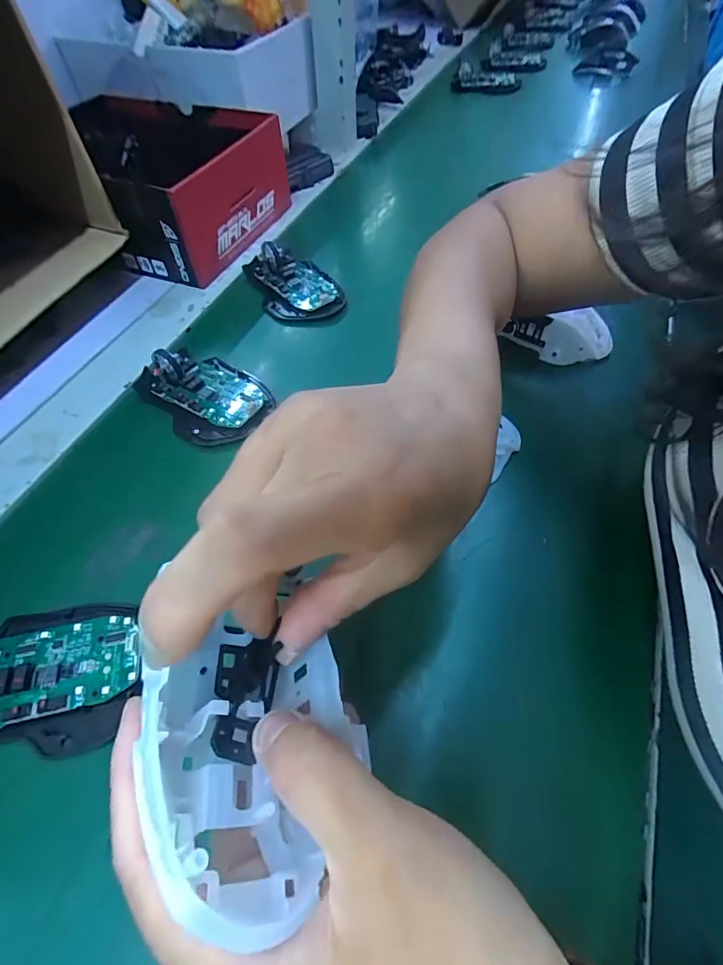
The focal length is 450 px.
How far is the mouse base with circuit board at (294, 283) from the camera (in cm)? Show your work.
Opposite edges: (260, 246), (340, 314)
Real span ≈ 10.0 cm
Span in the image = √((340 - 260)² + (314 - 246)²) = 105 px
Depth = focal length · real span / span in the image = 450 · 10.0 / 105 = 42.9 cm
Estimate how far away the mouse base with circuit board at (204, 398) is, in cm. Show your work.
Opposite edges: (142, 369), (257, 426)
Real span ≈ 9.9 cm
Span in the image = √((257 - 142)² + (426 - 369)²) = 128 px
Depth = focal length · real span / span in the image = 450 · 9.9 / 128 = 34.8 cm
